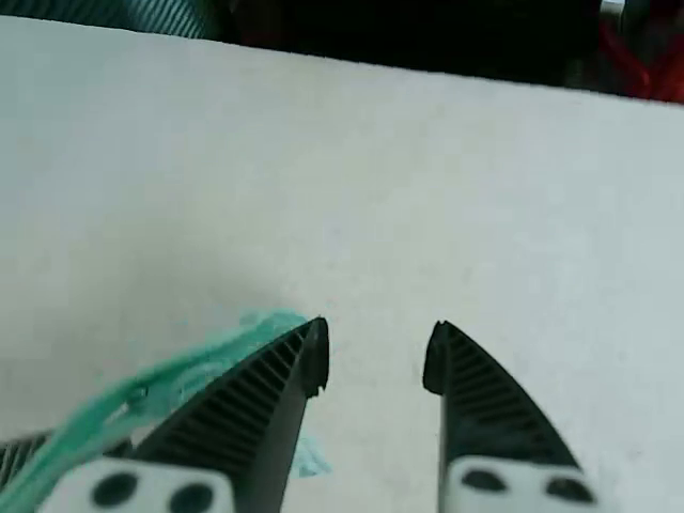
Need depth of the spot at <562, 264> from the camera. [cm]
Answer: Roughly 36.9 cm.
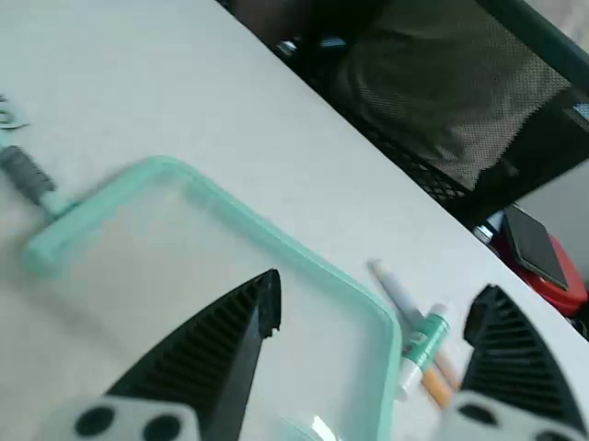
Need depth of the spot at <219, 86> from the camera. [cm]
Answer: Roughly 41.5 cm.
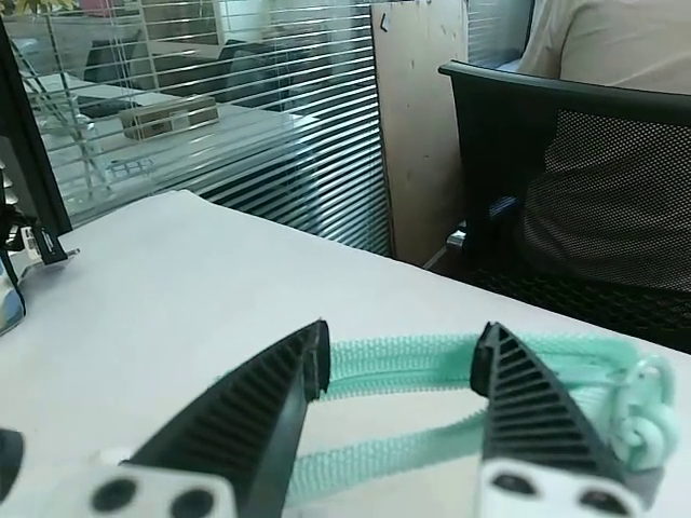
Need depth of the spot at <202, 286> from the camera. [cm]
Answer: Roughly 54.5 cm.
